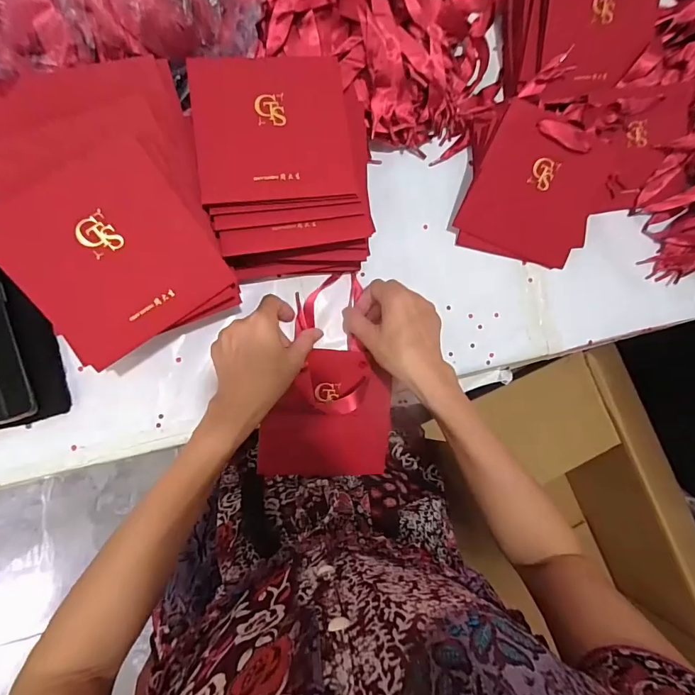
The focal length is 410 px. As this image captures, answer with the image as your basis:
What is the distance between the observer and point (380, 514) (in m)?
0.44

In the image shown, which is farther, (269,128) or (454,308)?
(454,308)

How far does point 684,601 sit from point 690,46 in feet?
2.85

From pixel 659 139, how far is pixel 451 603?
1.941 ft

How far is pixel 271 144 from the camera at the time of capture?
377mm

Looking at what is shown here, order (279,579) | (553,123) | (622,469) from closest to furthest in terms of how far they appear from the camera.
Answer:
(279,579) < (553,123) < (622,469)

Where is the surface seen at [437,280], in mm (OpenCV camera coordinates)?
(108, -80, 486)

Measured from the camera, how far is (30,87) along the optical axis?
321 millimetres

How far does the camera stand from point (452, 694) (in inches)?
7.76

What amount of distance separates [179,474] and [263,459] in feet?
0.38

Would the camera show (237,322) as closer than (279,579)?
No

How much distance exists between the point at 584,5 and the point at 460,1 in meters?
0.14

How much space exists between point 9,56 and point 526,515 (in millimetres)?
586

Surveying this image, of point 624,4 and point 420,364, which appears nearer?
point 420,364

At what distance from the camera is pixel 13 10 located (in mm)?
306

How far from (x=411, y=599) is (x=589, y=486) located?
2.524 ft

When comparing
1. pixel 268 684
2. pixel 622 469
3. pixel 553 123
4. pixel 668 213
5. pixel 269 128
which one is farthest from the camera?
pixel 622 469

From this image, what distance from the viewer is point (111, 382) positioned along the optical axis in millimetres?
423

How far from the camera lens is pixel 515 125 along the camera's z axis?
0.44m

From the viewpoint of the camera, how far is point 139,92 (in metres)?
0.33

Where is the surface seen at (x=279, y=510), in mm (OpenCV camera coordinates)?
(-74, 176, 444)

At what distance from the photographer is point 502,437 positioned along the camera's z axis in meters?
0.81

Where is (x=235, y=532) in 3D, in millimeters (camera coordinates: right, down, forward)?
(-119, 196, 436)
